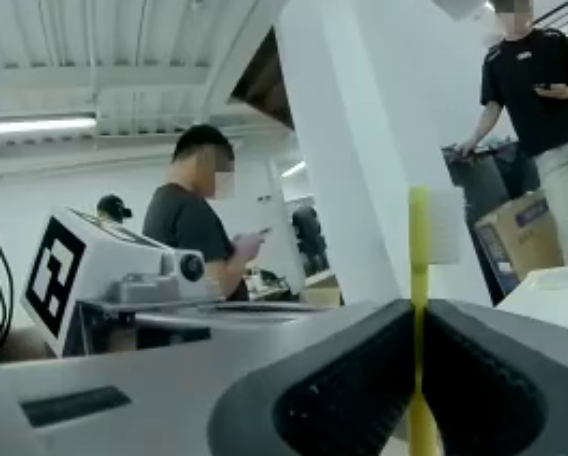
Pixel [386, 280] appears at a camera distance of 1.7 metres.
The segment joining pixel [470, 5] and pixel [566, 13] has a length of 2.1 metres.
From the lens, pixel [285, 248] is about 4.7 metres away.
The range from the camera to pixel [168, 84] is 3.0 metres.
